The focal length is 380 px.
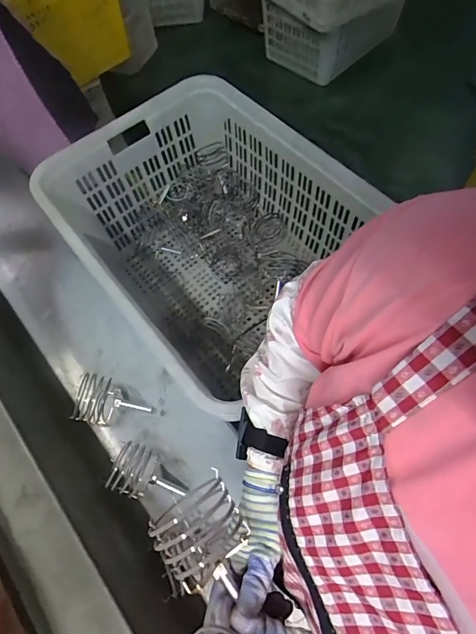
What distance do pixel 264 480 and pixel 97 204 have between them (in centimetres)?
94.6

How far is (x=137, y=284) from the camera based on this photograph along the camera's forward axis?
125.5 cm

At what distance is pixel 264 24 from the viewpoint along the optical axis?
1.660m

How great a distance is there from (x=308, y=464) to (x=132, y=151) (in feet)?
3.347

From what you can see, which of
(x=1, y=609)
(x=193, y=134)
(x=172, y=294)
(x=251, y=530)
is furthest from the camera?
(x=172, y=294)

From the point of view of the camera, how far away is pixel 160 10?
1.923m

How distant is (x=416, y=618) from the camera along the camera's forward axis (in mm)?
232

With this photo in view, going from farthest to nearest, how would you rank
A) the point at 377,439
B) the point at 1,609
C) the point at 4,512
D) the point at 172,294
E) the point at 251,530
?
the point at 172,294 → the point at 4,512 → the point at 1,609 → the point at 251,530 → the point at 377,439

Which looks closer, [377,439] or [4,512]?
[377,439]

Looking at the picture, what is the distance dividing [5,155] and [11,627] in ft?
3.420

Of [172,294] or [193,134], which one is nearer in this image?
[193,134]

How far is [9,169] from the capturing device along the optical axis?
1023mm

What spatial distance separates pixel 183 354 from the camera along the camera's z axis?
3.684 ft

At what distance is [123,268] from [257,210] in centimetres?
48.6

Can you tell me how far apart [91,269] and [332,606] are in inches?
28.78

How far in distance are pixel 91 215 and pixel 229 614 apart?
3.367 feet

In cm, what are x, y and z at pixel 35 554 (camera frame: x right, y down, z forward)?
(-29.5, 34.5, 54.6)

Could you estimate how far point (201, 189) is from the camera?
3.924 ft

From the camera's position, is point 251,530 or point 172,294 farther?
point 172,294

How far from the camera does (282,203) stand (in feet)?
3.486

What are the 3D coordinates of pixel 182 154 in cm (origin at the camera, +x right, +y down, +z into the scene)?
(-16.8, -48.9, 113.1)

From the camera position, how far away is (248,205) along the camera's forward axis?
1171 millimetres

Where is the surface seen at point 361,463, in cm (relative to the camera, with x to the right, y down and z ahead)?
(8.4, 10.1, 25.7)
